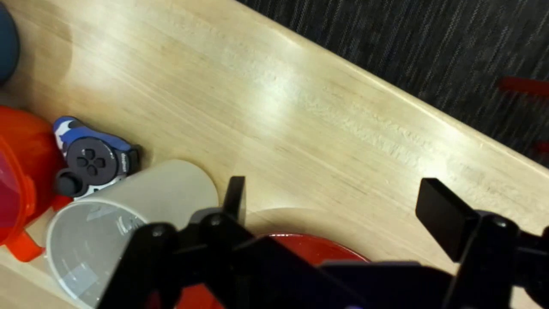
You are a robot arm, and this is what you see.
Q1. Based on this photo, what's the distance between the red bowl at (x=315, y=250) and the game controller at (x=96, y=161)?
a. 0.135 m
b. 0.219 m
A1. b

